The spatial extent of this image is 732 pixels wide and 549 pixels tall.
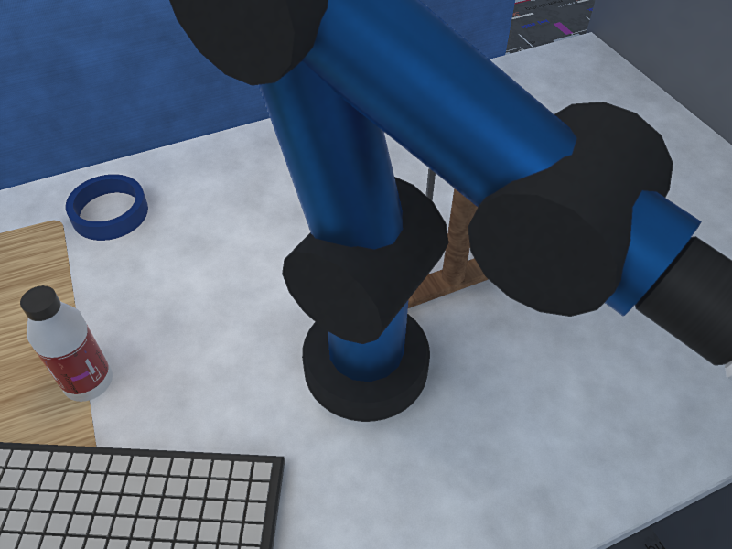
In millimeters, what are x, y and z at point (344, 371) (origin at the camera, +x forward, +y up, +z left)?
(658, -96, 21)

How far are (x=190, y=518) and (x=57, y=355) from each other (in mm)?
193

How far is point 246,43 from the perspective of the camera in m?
0.399

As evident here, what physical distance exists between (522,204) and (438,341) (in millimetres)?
349

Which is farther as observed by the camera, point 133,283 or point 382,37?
point 133,283

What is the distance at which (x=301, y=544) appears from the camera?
23.33 inches

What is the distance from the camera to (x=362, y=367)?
639mm

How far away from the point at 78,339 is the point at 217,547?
227 millimetres

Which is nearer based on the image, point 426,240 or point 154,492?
point 426,240

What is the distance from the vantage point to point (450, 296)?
77.1 cm

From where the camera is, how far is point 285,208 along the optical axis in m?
0.862

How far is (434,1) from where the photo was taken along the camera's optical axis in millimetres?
1256

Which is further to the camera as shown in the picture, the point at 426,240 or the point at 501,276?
the point at 426,240

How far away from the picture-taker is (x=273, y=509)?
597 mm

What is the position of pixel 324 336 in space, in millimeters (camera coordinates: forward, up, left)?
(693, -64, 43)

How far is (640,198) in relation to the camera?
41.3cm

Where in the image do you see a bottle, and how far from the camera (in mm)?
[65,345], 611 mm

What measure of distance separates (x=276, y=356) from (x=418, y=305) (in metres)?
0.171
